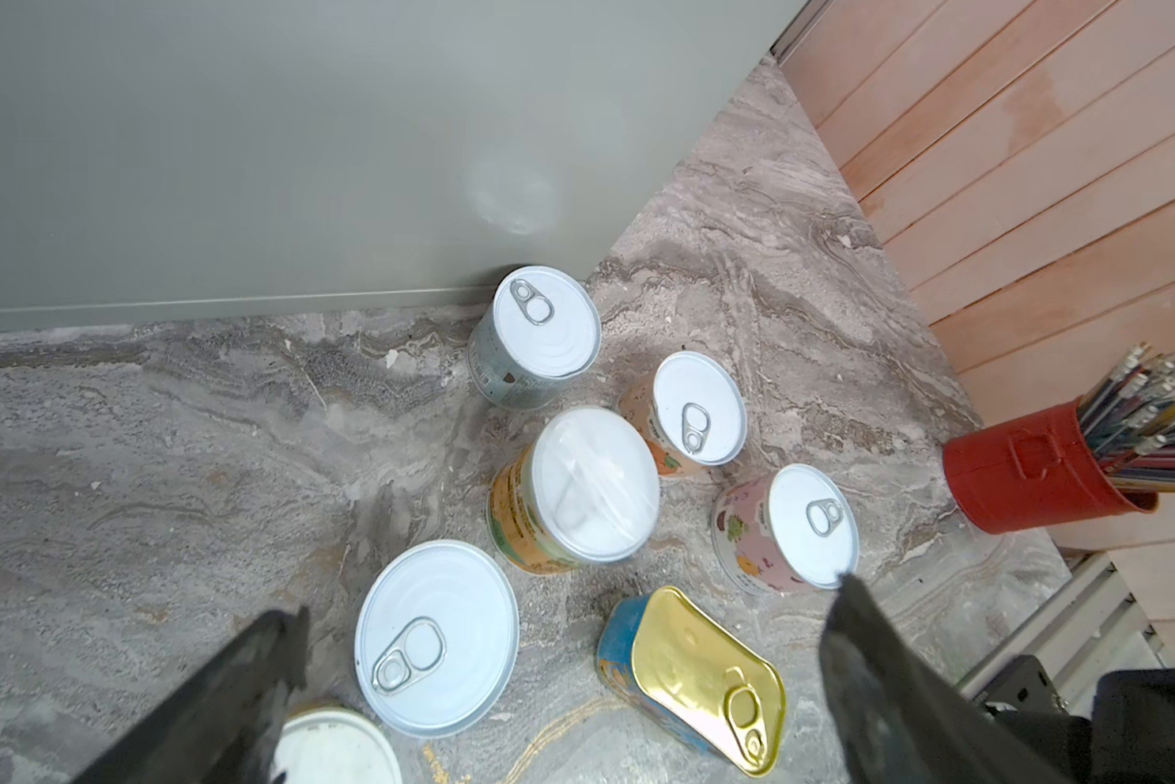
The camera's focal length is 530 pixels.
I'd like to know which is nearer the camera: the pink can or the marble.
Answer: marble
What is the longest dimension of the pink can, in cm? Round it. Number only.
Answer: 10
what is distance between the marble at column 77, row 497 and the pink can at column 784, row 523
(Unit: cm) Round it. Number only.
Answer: 40
